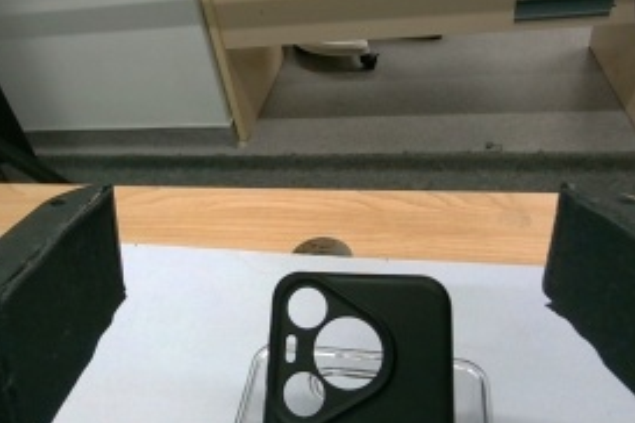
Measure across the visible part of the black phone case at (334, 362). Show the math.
Real span ≈ 7.4 cm
Edge pixels: (270, 362), (450, 362)
Apparent span = 450 - 270 = 180 px
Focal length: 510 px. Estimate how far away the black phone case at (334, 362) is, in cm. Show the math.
Depth = focal length × real span / apparent span = 510 × 7.4 / 180 = 21.0 cm
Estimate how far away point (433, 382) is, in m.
0.20
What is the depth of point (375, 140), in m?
1.56
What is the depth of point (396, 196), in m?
0.43
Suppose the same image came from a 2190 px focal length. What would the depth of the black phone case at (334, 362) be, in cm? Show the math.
Depth = focal length × real span / apparent span = 2190 × 7.4 / 180 = 90.0 cm
